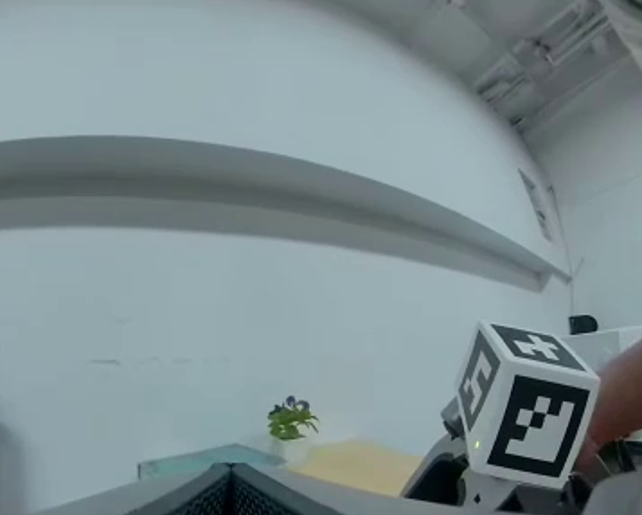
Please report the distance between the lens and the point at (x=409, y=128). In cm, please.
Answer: The distance from the camera to the point at (x=409, y=128) comes out to 119.4 cm.
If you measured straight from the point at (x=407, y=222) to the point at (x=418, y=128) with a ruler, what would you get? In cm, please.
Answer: As the crow flies, the point at (x=407, y=222) to the point at (x=418, y=128) is 44.3 cm.
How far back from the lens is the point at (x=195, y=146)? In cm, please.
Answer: The image puts the point at (x=195, y=146) at a depth of 62.3 cm.
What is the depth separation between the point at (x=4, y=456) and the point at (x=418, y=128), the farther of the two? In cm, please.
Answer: Relative to the camera, the point at (x=418, y=128) is deeper than the point at (x=4, y=456) by 103.0 cm.
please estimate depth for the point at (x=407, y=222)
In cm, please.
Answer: The z-distance from the camera to the point at (x=407, y=222) is 116.9 cm.
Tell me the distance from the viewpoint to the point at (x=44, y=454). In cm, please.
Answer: Looking through the camera, the point at (x=44, y=454) is about 28.1 cm away.
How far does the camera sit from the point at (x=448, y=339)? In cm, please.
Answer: In this image, the depth of the point at (x=448, y=339) is roughly 110.6 cm.
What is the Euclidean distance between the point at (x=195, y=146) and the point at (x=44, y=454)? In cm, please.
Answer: As the crow flies, the point at (x=195, y=146) to the point at (x=44, y=454) is 83.9 cm.
